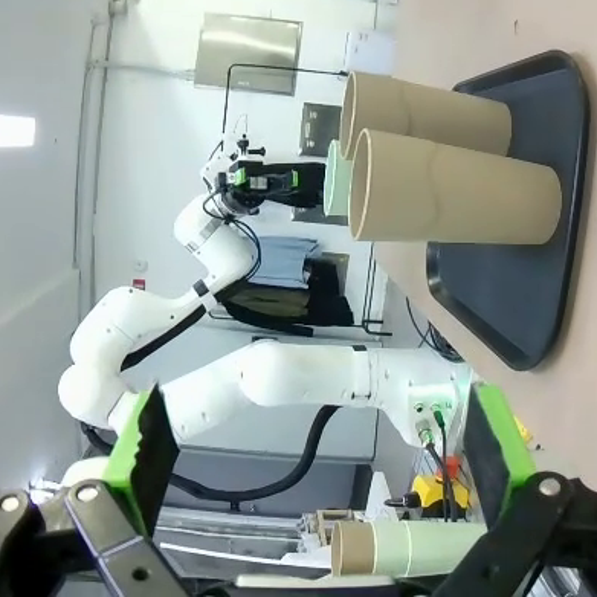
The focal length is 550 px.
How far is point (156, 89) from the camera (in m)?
4.21
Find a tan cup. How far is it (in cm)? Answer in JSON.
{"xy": [417, 188], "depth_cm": 38.5}
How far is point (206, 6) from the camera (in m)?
4.16
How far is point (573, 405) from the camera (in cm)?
36.2
